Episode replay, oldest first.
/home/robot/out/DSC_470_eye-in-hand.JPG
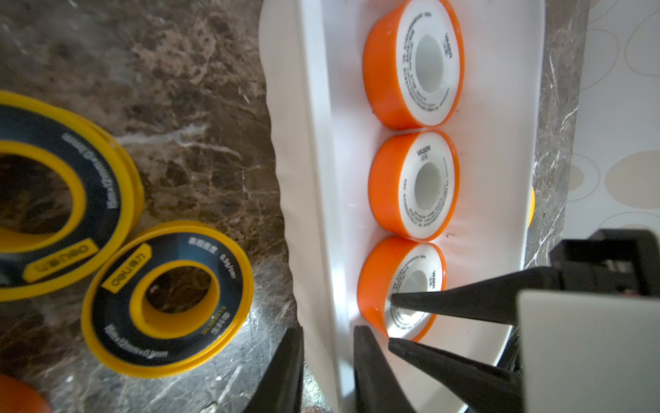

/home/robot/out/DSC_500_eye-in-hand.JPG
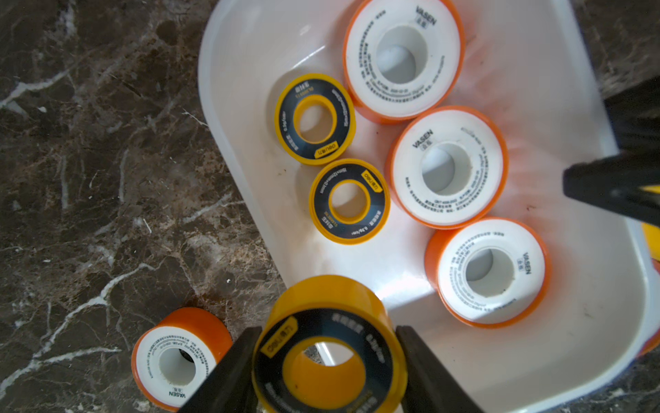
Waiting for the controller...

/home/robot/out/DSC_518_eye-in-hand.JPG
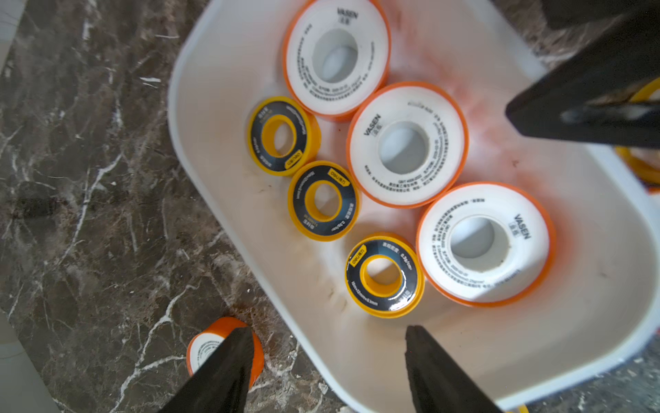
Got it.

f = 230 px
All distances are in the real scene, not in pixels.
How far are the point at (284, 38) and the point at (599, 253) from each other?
213 mm
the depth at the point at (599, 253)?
107 mm
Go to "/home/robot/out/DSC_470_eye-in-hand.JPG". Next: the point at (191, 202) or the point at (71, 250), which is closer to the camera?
the point at (71, 250)
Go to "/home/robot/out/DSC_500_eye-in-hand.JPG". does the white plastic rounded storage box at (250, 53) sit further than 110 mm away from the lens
yes
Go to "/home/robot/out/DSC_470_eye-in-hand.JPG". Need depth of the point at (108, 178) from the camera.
75 mm
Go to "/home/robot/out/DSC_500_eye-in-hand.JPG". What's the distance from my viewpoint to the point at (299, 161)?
157 mm
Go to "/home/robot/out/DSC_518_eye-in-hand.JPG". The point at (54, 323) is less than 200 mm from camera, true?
no
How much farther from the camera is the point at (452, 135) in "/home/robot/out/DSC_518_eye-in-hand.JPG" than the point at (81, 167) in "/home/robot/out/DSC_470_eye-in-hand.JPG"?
63 mm
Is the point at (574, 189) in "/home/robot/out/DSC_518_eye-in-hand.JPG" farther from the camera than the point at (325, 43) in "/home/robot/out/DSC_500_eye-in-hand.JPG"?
no
